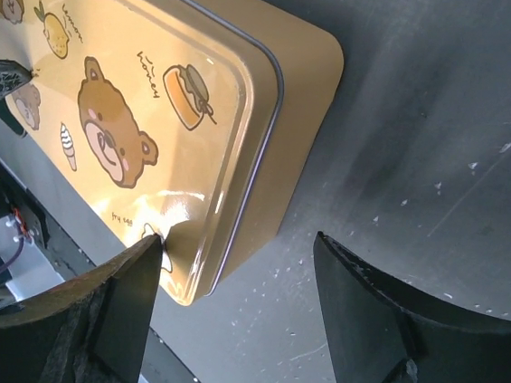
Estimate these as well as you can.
Query: hmm, the lid... left of my hand or right? Format: JSON
Result: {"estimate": "left"}
Query: From the tips of the fingers, how far forward along the approach axis is the lid? In centimeters, please. Roughly is fine. Format: JSON
Result: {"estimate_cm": 3}
